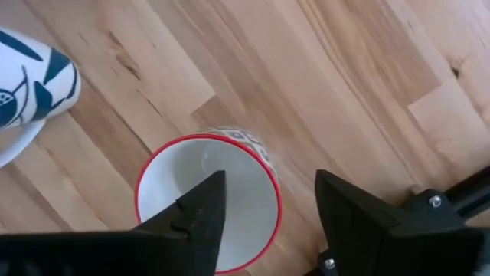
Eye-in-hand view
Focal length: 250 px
Operator: Imagine someone sliding the blue-patterned mug near x=40, y=77 over to the white grey-patterned red-rimmed ceramic mug near x=253, y=222. Right or left, in the image?
Robot: Right
Operator: Picture the gripper moving 4 centimetres forward the way it points: would its fingertips end up past the white grey-patterned red-rimmed ceramic mug near x=253, y=222?
Robot: Yes
Operator: I need the image direction: is the blue-patterned mug near x=40, y=77 up or down from the white grey-patterned red-rimmed ceramic mug near x=253, y=222 in this shot?
Robot: Up
